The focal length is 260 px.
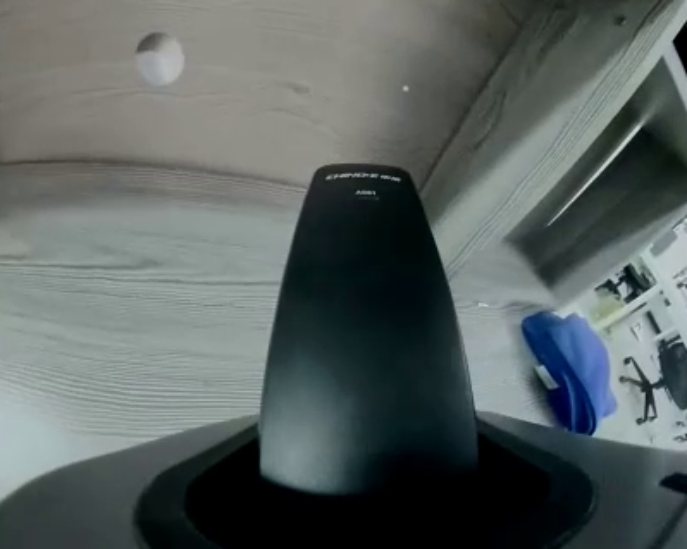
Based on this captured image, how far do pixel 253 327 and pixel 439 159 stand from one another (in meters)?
0.257

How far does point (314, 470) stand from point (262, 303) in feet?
0.454

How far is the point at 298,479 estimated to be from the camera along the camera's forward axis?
2.41 inches

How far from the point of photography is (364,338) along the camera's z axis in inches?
3.20

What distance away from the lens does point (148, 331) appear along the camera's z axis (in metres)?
0.149

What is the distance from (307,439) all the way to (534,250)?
1.528 ft

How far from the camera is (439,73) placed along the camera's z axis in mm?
197

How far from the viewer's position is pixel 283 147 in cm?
25.2

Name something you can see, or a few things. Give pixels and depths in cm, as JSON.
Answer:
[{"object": "black telephone handset", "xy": [369, 341], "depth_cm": 8.1}]

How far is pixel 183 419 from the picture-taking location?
0.127 meters

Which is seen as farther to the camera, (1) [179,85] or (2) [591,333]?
(2) [591,333]

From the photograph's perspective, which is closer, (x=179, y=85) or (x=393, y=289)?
(x=393, y=289)

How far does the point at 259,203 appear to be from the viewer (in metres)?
0.247

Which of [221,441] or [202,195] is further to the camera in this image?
[202,195]

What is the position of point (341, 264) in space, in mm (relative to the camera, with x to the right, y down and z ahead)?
(-1, -4, 98)

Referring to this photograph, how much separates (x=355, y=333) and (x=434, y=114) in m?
0.249

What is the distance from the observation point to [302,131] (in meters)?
0.241

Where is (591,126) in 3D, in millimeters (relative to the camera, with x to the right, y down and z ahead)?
(152, -96, 109)
